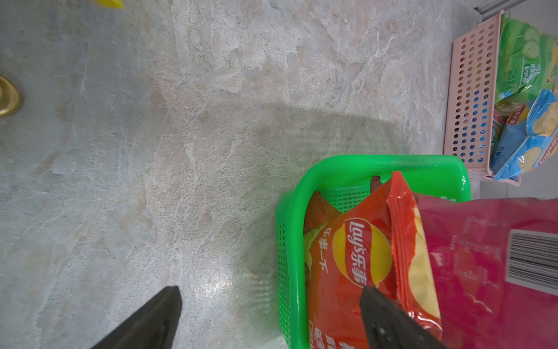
[INFO] range to the red-orange bag located at 349,261 from gripper tips: 70 millimeters
[INFO] the green basket located at 423,170 left-right offset relative to the gripper: right by 215 millimeters
[INFO] the green basket located at 423,170 forward offset from the gripper tips along the approach axis: 190 millimeters
